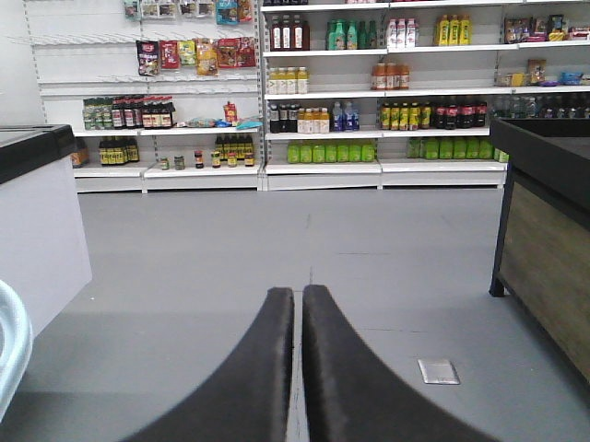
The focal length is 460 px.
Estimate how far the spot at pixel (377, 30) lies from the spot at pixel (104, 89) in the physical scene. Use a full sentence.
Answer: Measured in 3D, the distance from the spot at pixel (104, 89) to the spot at pixel (377, 30) is 2.22 metres.
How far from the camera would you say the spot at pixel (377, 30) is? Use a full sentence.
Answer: The distance from the camera to the spot at pixel (377, 30) comes out to 3.48 metres.
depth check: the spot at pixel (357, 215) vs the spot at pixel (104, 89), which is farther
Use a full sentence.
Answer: Measured from the camera, the farther of the spot at pixel (357, 215) and the spot at pixel (104, 89) is the spot at pixel (104, 89).
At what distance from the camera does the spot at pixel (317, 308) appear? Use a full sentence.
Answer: The camera sees the spot at pixel (317, 308) at a depth of 0.10 metres.
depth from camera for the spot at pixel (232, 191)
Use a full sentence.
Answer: The spot at pixel (232, 191) sits 3.52 metres from the camera.
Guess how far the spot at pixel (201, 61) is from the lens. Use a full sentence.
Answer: The depth of the spot at pixel (201, 61) is 3.59 metres.
